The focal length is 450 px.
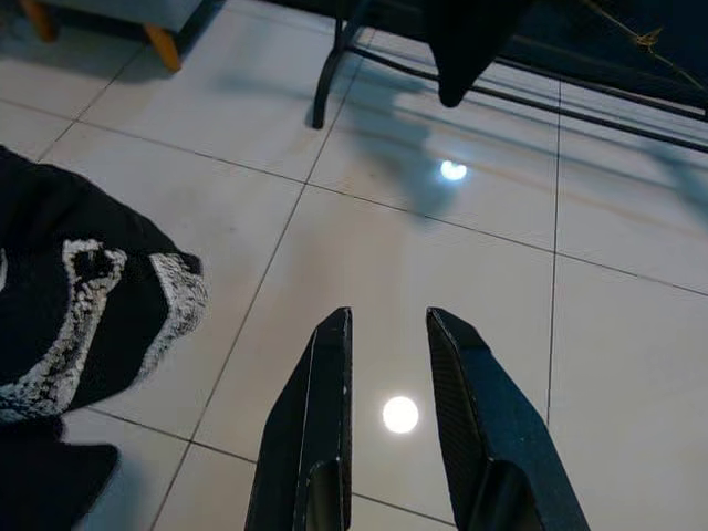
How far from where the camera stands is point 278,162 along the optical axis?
1004 millimetres

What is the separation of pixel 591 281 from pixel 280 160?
2.359 feet

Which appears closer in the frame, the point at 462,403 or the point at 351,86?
the point at 462,403

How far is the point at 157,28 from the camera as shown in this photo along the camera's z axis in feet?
3.32

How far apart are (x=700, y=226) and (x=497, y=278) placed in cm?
55.6

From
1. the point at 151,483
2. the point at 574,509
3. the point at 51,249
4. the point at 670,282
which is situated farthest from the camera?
the point at 670,282

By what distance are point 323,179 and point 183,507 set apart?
664 mm

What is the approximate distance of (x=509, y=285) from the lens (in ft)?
2.95

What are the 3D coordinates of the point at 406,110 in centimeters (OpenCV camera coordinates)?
(13.6, -38.4, 115.1)

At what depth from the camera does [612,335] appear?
2.850 ft

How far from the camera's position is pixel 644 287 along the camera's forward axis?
36.86 inches

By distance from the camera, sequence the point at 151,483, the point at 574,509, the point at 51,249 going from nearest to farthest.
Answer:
the point at 574,509, the point at 51,249, the point at 151,483

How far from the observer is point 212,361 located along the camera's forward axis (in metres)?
0.76

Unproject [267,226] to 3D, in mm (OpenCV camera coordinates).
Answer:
(-177, -67, 910)

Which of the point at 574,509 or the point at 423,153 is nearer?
the point at 574,509

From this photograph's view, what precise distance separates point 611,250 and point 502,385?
1.05 meters

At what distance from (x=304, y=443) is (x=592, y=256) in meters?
1.04

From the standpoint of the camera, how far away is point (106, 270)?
235 millimetres

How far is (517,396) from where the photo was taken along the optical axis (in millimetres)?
76

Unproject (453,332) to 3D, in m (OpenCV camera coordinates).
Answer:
(0.021, 0.015, 0.093)

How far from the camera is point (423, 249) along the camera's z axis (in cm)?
92.1

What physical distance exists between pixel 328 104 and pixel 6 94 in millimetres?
740
